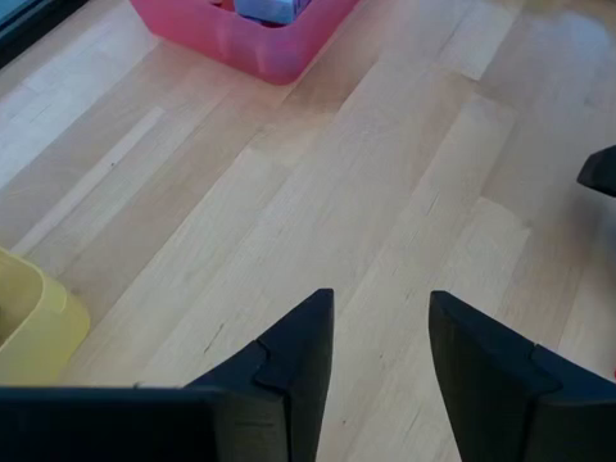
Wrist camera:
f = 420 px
### Work out which of point (x=32, y=318) and point (x=4, y=411) is closer to the camera.
Point (x=4, y=411).

### Work out which of point (x=90, y=253) and point (x=139, y=23) is closer to the camera.
Point (x=90, y=253).

### Work out which of point (x=232, y=343) and point (x=199, y=136) is closer to the camera.
Point (x=232, y=343).

### Please tell me the depth of point (x=217, y=27) as seen from the camera.
About 14 inches.

### How far are point (x=4, y=411) and point (x=232, y=343) from each other?
About 10 inches.

